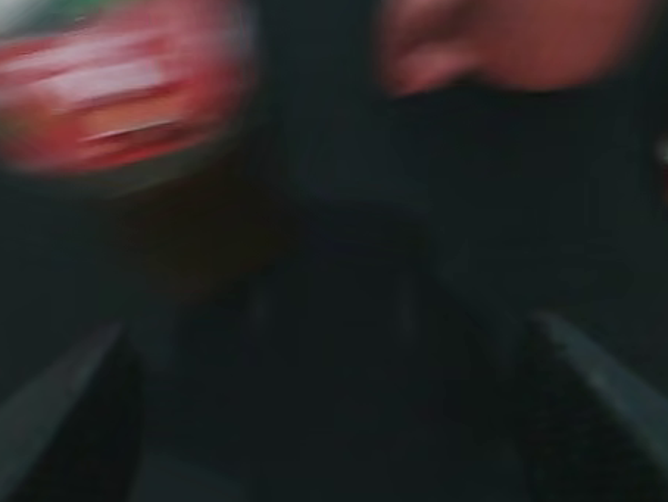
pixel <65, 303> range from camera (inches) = 9
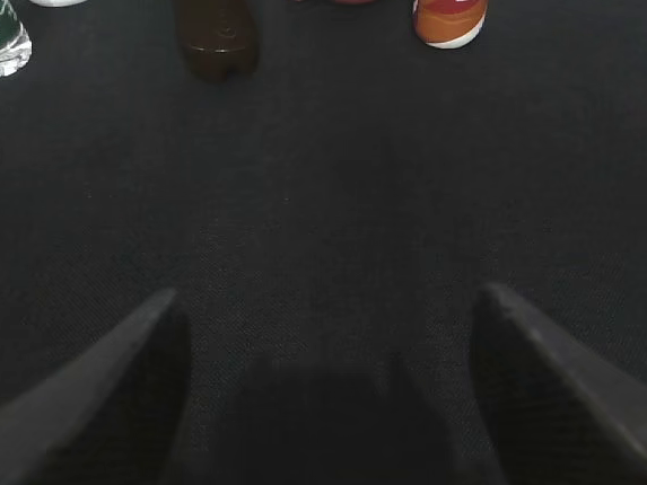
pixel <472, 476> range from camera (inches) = 9
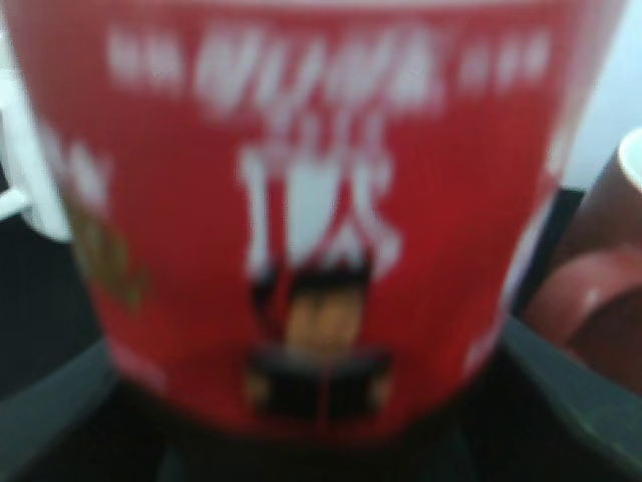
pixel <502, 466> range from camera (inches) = 3
